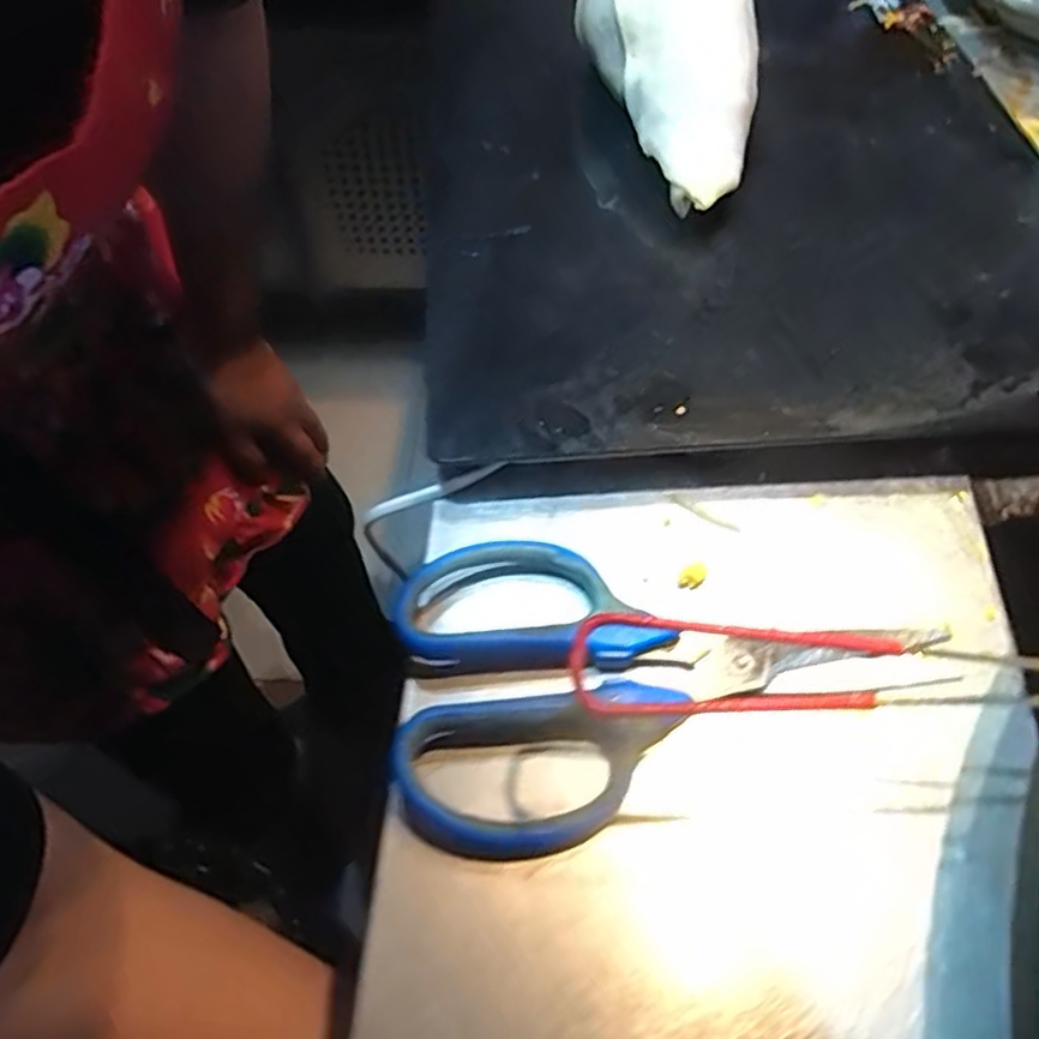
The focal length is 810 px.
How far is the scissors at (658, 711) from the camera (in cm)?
26.6
